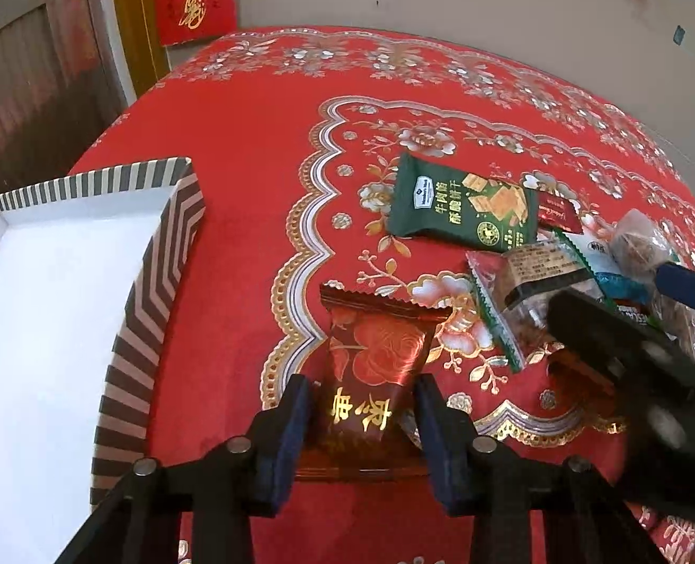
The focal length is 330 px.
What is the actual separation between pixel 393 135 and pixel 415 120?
36 mm

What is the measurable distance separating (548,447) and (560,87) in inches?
22.77

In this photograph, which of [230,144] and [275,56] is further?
[275,56]

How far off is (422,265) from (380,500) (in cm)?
11.3

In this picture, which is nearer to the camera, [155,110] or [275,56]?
[155,110]

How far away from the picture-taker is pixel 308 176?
0.647 ft

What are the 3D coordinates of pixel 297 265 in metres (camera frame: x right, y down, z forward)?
(-0.025, -0.008, 0.160)

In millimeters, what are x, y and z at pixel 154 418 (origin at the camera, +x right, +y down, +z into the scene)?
(-84, 57, 114)

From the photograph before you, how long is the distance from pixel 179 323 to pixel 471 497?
0.450 ft

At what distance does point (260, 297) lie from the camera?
0.150 m

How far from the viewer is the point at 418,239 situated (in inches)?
6.85

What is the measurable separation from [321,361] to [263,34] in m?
0.519

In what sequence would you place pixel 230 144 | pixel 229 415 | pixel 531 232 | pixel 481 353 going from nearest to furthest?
pixel 229 415 → pixel 481 353 → pixel 531 232 → pixel 230 144

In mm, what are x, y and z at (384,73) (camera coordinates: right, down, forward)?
(38, -231, 306)

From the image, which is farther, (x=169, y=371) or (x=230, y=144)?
(x=230, y=144)

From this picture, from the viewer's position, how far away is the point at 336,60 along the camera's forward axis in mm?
322

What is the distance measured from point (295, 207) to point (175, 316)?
88 millimetres

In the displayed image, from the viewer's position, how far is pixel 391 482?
109 millimetres

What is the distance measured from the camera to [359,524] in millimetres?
99

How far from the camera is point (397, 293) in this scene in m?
0.154

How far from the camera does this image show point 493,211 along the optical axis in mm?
172

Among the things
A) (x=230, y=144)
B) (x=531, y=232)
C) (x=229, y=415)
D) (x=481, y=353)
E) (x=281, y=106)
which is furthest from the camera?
(x=281, y=106)

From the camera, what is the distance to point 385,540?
0.095m
